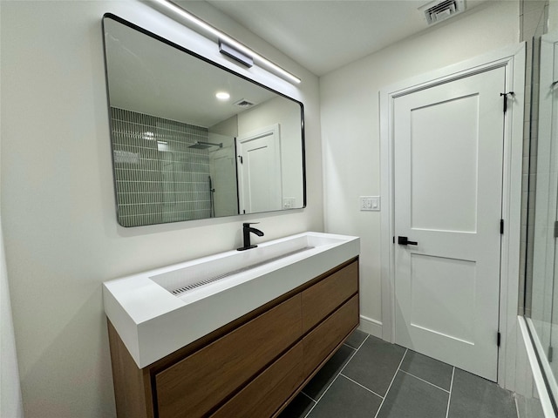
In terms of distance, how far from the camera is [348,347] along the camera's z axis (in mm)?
1959

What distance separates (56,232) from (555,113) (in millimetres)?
2447

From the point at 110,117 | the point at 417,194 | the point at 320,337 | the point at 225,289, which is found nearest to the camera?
the point at 225,289

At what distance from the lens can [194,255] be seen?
1.37m

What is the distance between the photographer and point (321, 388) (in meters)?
1.55

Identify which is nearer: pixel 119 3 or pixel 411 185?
pixel 119 3

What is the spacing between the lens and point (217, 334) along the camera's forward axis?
2.92 feet

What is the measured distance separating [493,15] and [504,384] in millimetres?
2382

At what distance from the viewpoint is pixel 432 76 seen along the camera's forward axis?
1.69 m

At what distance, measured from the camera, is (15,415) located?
756 mm

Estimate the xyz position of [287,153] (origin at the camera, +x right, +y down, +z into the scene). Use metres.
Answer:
(0.07, -0.48, 2.01)

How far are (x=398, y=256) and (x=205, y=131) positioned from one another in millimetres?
1771

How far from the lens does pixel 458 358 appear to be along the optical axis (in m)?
1.70

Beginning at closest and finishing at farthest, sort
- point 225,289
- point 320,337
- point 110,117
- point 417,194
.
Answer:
1. point 225,289
2. point 110,117
3. point 320,337
4. point 417,194

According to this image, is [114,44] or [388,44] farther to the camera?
[388,44]

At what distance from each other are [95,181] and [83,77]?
1.49 ft

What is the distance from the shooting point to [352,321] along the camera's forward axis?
69.9 inches

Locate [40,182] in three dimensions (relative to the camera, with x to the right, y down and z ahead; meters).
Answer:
(-0.95, -0.11, 0.92)

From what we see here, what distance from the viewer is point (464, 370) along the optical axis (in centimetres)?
168

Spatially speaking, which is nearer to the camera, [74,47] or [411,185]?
[74,47]

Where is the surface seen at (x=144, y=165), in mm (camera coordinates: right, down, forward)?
(-686, -220, 1177)

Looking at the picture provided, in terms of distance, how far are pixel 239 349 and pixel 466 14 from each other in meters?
2.42

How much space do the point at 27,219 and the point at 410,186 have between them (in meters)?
2.23
